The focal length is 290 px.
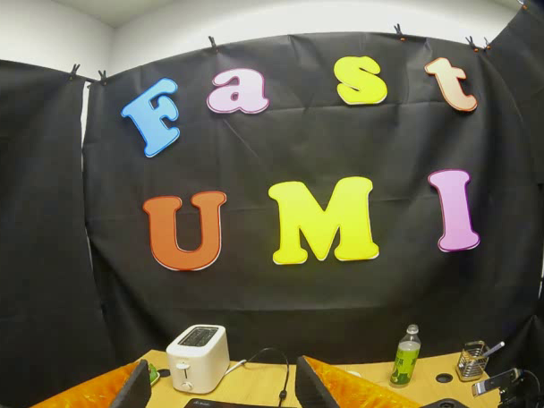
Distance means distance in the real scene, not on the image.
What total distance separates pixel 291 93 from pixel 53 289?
3.828ft

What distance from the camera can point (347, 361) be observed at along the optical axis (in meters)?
0.809

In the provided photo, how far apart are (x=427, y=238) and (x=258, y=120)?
0.714m

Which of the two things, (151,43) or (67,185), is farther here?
(151,43)

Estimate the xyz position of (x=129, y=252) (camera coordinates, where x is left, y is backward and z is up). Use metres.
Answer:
(0.532, -0.959, -0.199)

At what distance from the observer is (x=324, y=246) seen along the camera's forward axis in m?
0.889

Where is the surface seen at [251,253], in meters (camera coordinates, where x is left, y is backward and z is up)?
(0.064, -0.907, -0.181)

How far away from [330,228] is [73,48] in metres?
1.793

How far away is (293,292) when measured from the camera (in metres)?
0.869

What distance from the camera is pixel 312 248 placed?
893 mm

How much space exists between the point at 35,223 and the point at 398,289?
128.1 cm

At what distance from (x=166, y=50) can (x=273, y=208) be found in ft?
4.027

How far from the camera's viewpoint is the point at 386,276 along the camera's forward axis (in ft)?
2.759

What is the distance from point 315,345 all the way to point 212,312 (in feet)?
1.230

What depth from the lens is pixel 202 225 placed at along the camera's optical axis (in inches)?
37.03

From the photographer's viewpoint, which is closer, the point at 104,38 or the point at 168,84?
the point at 168,84

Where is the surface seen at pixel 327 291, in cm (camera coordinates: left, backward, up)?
(-18.1, -85.6, -30.6)

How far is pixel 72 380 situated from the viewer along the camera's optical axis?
2.225ft

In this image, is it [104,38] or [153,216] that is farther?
[104,38]

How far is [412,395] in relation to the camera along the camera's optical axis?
49.4 cm

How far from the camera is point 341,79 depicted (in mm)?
926
